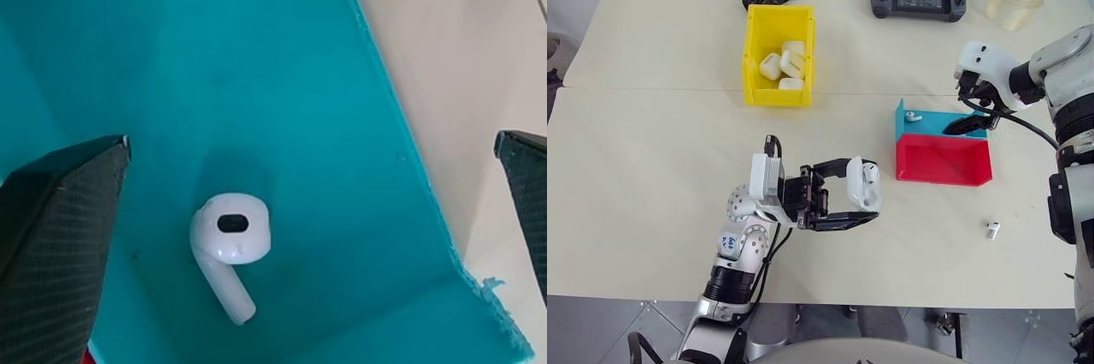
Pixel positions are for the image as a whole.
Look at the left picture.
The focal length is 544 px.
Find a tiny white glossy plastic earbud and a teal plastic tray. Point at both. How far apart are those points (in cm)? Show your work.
Tiny white glossy plastic earbud: at (229, 251), depth ≈ 17.3 cm
Teal plastic tray: at (104, 52), depth ≈ 19.3 cm
Gap across the image ≈ 8.0 cm
Depth gap = 19.3 - 17.3 = 2.0 cm
Distance = sqrt(gap across the image^2 + depth gap^2) = sqrt(8.0^2 + 2.0^2) = 8.2 cm
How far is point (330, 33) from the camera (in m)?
0.194
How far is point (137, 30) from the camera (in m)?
0.178
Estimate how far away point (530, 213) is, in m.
0.093
